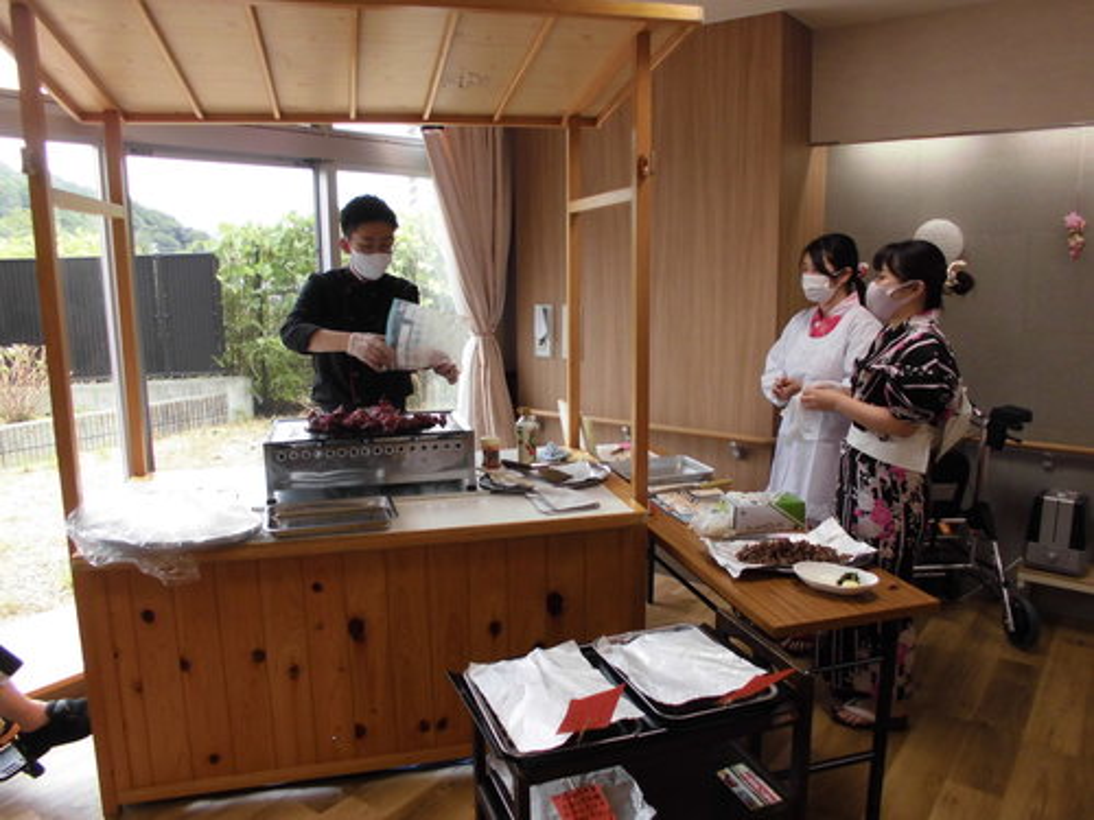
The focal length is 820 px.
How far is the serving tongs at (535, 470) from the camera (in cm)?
297.3
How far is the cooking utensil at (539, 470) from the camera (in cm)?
297.3
